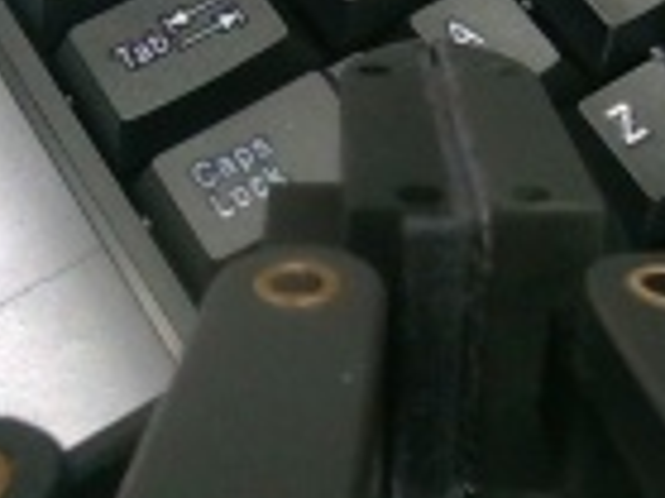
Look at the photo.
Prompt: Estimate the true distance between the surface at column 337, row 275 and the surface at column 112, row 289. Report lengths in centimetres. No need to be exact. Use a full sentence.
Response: The Euclidean distance from the surface at column 337, row 275 to the surface at column 112, row 289 measures 6 cm.

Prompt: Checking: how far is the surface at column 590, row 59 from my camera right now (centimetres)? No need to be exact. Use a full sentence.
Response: The distance between the lens and the surface at column 590, row 59 is 12 cm.

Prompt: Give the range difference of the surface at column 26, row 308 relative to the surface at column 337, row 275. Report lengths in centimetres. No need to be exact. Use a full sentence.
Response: How much farther the surface at column 26, row 308 is than the surface at column 337, row 275 from the camera: 5 cm.

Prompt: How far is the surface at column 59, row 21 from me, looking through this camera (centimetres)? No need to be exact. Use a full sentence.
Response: The surface at column 59, row 21 has a depth from the camera of 12 cm.

